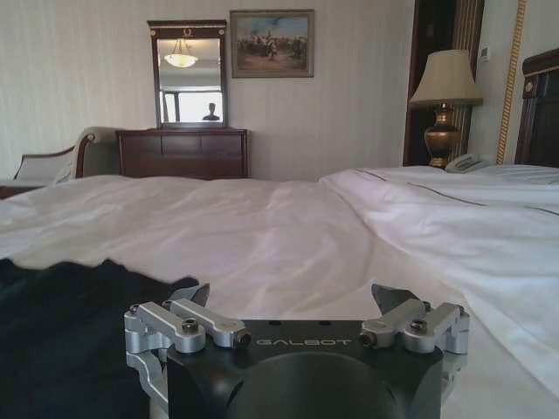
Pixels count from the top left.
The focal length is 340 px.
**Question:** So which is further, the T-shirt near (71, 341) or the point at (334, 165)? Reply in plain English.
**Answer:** From the camera's viewpoint, the farther of the T-shirt near (71, 341) and the point at (334, 165) is the point at (334, 165).

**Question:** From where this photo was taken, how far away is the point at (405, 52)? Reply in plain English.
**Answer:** The z-distance from the camera to the point at (405, 52) is 3.25m.

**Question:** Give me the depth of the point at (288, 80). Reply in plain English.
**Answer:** The range from the camera to the point at (288, 80) is 3.32m.

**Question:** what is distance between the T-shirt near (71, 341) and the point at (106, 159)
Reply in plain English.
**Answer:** The 3D distance between the T-shirt near (71, 341) and the point at (106, 159) comes to 3.09m.

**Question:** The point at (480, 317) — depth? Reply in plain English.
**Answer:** Seen from the camera, the point at (480, 317) lies at a depth of 0.37m.

